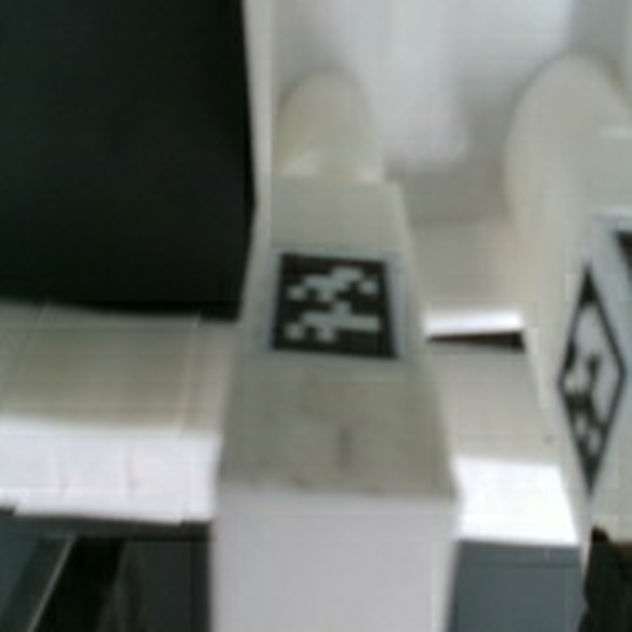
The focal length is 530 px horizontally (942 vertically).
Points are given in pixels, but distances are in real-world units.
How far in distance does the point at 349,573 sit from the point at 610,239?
7.3 centimetres

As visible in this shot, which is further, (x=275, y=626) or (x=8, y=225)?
(x=8, y=225)

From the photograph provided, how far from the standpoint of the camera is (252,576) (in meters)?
0.069

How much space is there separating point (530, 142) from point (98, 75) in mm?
120

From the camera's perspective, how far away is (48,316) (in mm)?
173

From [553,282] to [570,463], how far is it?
0.025m

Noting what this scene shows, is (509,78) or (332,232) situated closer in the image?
(332,232)

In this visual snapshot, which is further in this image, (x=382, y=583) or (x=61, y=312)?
(x=61, y=312)

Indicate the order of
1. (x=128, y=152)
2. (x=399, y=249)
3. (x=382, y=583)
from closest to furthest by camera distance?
(x=382, y=583) → (x=399, y=249) → (x=128, y=152)

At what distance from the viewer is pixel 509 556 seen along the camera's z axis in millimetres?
220

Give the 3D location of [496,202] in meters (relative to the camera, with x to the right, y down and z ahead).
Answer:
(0.054, -0.019, 0.157)

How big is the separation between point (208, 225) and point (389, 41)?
0.209 ft

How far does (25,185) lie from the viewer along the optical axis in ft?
0.530

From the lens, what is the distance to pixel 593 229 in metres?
0.110

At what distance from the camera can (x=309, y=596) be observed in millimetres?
70

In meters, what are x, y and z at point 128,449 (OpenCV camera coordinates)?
(-0.054, 0.022, 0.154)

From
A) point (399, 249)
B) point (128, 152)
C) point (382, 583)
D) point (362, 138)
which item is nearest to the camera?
point (382, 583)

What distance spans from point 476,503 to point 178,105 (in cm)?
11.1

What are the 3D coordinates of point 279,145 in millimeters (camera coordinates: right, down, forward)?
(-9, -25, 136)

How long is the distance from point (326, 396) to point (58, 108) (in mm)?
115

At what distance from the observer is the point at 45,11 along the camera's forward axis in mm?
144

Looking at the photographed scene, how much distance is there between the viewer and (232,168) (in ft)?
0.521

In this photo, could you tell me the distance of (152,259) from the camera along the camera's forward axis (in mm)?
170
